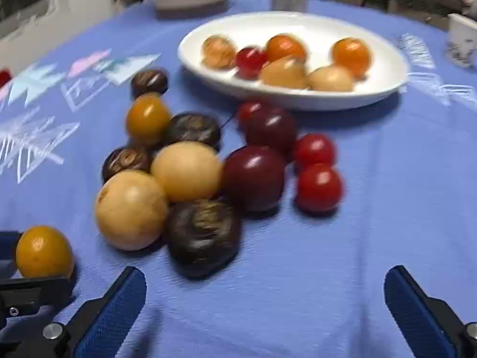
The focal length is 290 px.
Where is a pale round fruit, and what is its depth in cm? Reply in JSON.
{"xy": [132, 204], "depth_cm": 14.0}
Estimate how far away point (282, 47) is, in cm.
26.6
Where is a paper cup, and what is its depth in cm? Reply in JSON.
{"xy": [465, 34], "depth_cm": 35.5}
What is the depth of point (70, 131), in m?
0.242
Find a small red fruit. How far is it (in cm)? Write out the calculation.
Location: (320, 185)
Endpoints: (317, 213), (323, 164)
Size in the image = √((323 − 317)² + (213 − 164)²) = 49 px
Real size ≈ 3.0 cm
Distance from the camera = focal length × real size / size in the image = 290 × 3.0 / 49 = 17.8 cm
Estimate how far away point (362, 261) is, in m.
0.159
